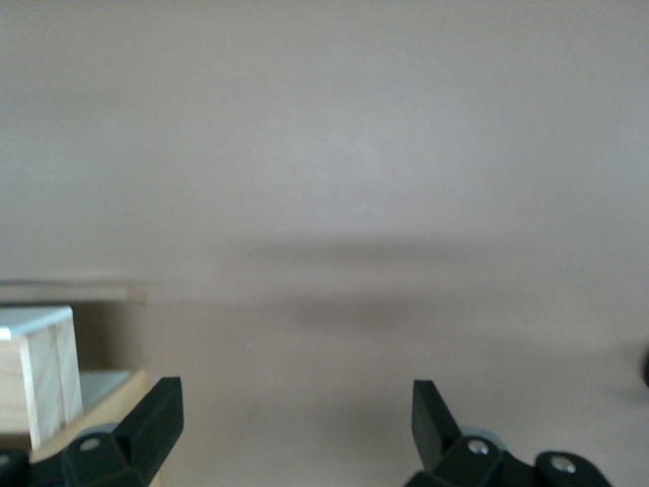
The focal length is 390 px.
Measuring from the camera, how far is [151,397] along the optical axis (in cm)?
13.2

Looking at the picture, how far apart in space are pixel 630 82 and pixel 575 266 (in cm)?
23.3

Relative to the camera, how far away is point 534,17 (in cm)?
47.0

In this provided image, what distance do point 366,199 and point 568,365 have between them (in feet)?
1.17

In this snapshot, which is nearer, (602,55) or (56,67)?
(602,55)

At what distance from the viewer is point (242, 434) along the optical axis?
0.57 m

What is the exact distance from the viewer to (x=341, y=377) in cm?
54.9

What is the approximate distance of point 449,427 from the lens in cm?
11.5

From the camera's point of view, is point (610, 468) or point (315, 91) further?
point (610, 468)

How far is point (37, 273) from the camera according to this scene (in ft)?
1.82

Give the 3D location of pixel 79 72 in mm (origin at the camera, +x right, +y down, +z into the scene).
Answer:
(-326, -227, 512)

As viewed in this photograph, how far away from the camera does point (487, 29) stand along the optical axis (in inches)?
18.71

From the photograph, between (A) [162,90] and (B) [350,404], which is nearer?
(A) [162,90]

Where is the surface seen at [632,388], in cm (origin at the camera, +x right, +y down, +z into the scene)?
(41.4, 19.4, 52.7)

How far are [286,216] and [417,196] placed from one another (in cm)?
17.3

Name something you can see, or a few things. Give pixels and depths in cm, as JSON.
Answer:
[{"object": "casing", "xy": [46, 376], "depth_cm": 40.9}]

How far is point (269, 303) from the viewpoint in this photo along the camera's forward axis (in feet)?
1.77

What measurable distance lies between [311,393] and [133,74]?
49.3 cm
